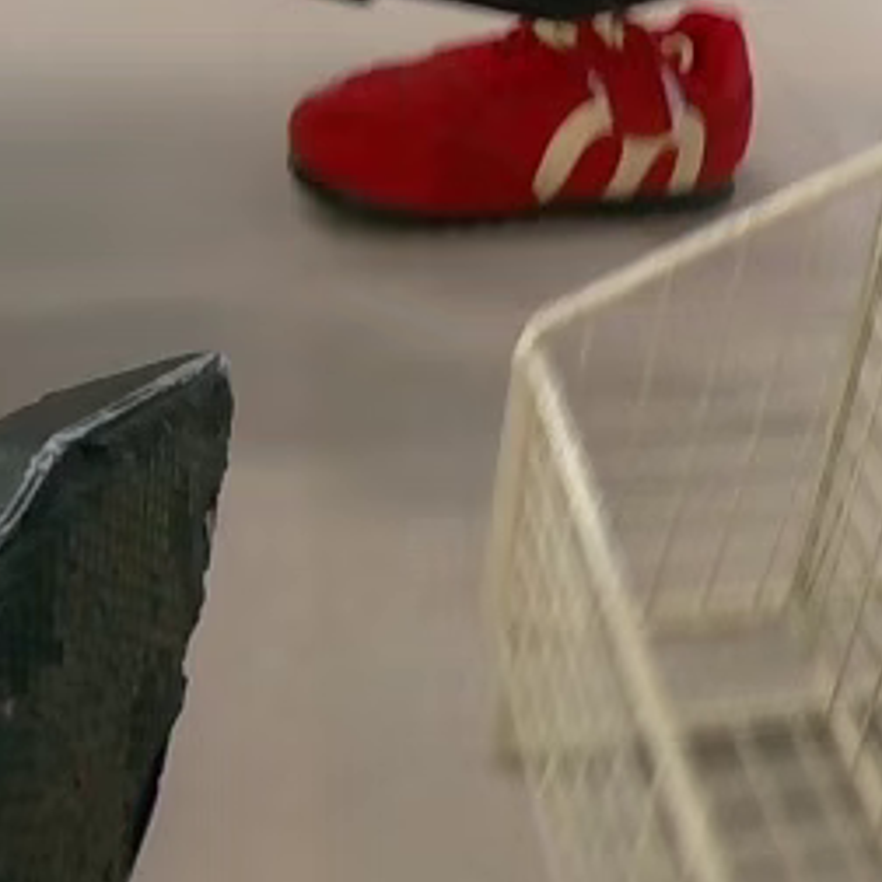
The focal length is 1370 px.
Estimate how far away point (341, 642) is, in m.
0.298
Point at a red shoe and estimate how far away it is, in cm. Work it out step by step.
Pixel: (547, 117)
Opposite edges: (293, 135), (751, 105)
Size in pixels = sqrt((751 - 293)**2 + (135 - 105)**2) = 459 px
Actual size ~ 14.8 cm
Distance = focal length * actual size / size in pixels = 1370 * 14.8 / 459 = 44.2 cm
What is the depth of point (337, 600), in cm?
30.8
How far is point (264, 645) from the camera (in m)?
0.295
